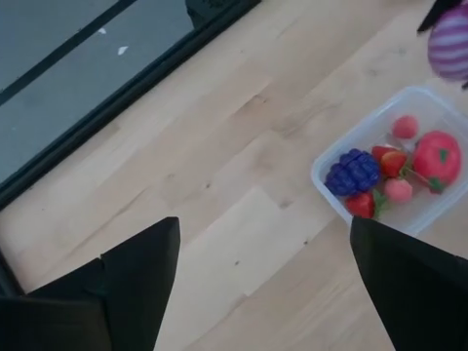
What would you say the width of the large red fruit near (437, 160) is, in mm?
51 millimetres.

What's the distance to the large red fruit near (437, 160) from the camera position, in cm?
33.2 centimetres.

